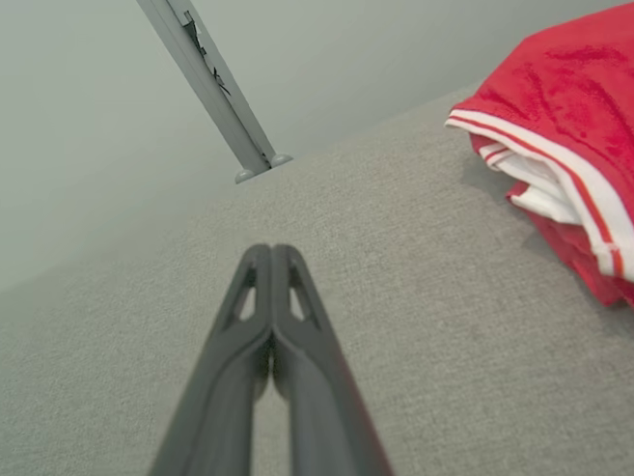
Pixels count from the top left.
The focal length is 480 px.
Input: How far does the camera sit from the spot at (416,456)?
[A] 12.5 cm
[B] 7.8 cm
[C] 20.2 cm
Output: [C] 20.2 cm
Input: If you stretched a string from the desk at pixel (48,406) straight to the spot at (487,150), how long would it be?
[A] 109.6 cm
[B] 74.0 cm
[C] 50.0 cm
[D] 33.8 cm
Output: [D] 33.8 cm
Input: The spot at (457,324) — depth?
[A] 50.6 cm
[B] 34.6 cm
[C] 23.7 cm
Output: [C] 23.7 cm
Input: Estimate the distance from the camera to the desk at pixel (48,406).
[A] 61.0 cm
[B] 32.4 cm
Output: [B] 32.4 cm
